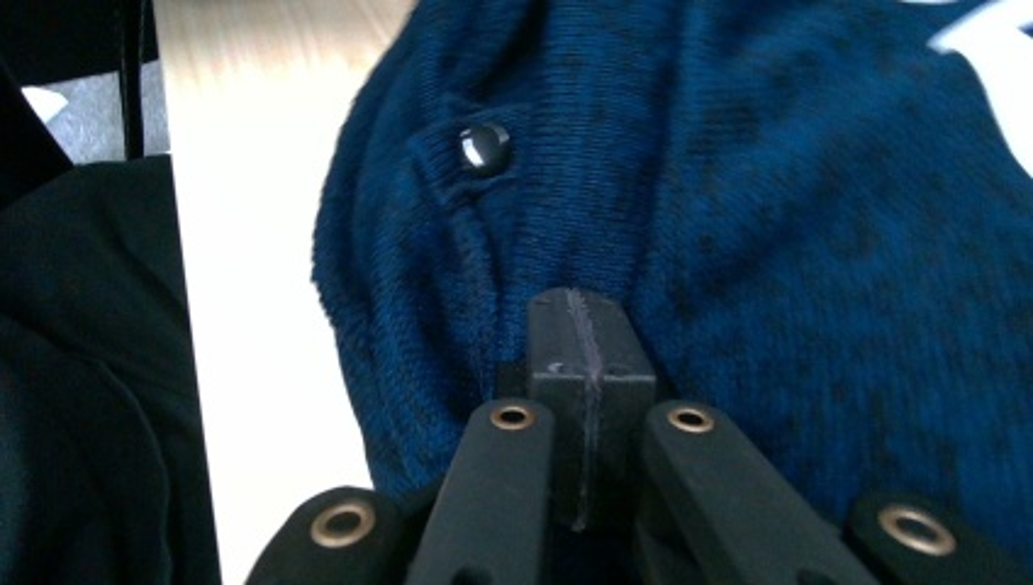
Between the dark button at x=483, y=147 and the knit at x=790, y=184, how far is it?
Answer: 7.0 cm
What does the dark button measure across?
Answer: 1.1 cm
